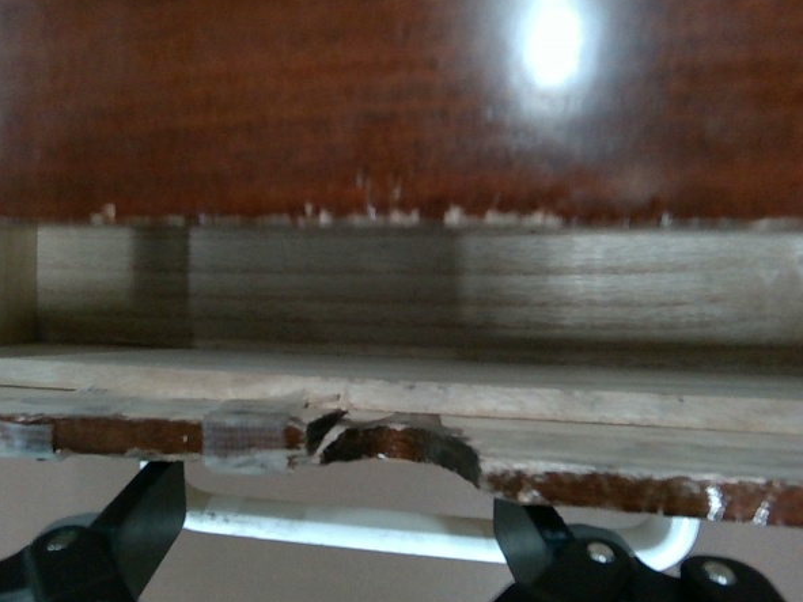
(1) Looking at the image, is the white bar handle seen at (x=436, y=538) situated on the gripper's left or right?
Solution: Right
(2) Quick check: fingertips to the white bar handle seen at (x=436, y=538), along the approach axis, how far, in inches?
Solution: Around 0.3 in
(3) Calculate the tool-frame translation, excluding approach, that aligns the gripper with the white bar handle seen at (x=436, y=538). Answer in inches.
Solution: 1.2 in to the right; 0.9 in down
